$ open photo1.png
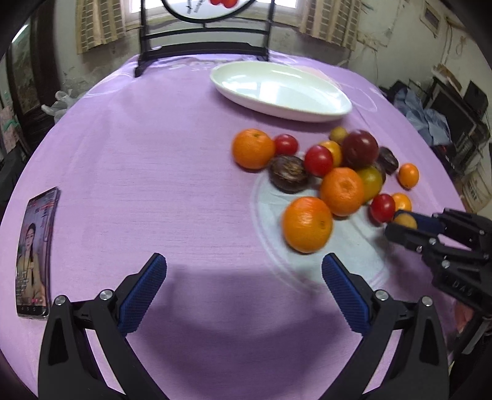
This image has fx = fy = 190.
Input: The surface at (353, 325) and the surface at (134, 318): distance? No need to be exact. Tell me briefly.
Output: Somewhere around 0.10 m.
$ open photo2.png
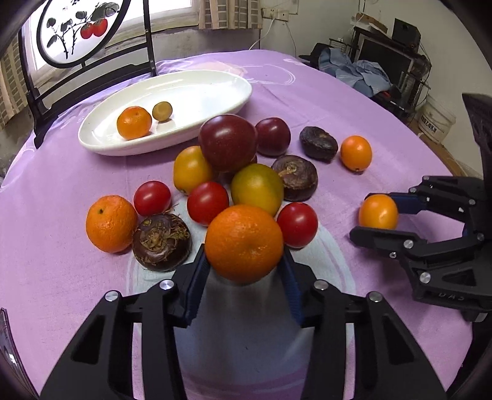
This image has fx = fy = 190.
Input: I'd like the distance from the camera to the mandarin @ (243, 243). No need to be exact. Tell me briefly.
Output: Roughly 0.09 m from the viewpoint.
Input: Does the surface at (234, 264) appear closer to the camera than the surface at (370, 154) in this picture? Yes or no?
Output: yes
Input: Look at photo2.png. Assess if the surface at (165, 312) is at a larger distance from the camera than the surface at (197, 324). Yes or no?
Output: no
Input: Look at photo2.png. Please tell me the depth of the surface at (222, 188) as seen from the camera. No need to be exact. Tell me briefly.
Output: About 0.13 m.
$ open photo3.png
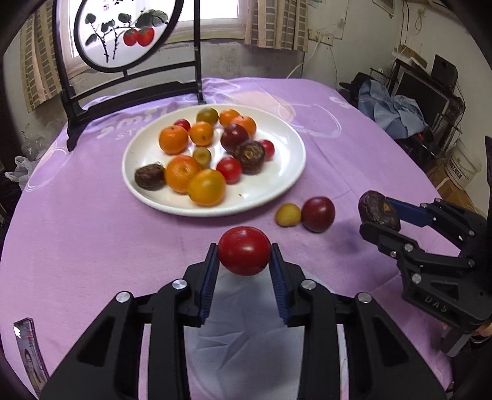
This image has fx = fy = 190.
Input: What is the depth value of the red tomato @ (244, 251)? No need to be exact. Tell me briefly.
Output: Around 0.10 m.
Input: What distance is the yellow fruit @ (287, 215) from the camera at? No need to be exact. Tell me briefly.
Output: Approximately 0.20 m.
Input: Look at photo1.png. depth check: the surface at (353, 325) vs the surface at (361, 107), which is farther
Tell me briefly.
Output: The surface at (361, 107) is more distant.
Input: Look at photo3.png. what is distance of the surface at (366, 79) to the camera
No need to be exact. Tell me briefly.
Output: I'd estimate 0.74 m.
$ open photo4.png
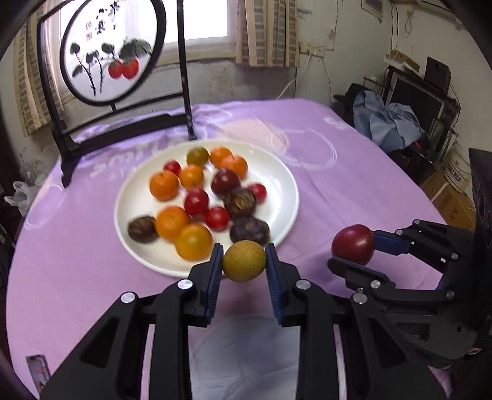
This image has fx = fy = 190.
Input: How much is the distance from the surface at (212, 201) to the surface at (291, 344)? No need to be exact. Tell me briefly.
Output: Straight line: 0.21 m.
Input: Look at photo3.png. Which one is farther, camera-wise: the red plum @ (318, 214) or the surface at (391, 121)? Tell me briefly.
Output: The surface at (391, 121) is further away.
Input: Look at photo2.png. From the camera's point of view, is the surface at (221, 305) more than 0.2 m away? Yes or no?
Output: no
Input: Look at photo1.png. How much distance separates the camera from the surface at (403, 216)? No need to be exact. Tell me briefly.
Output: Roughly 0.13 m from the viewpoint.
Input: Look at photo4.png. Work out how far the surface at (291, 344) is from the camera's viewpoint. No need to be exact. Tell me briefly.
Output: The camera is 0.15 m from the surface at (291, 344).
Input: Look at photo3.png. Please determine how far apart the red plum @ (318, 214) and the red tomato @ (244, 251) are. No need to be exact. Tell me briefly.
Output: Estimated: 0.11 m.
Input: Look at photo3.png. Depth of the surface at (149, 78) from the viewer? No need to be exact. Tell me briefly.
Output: Its depth is about 0.77 m.
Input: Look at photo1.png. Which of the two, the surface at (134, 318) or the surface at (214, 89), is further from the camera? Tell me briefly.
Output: The surface at (214, 89) is the more distant one.
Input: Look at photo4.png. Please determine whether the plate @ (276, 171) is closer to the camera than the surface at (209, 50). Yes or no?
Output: yes
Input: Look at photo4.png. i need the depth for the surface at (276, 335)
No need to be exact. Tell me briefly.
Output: Somewhere near 0.15 m.
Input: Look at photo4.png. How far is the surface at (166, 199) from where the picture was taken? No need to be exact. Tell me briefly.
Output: 0.26 m from the camera.
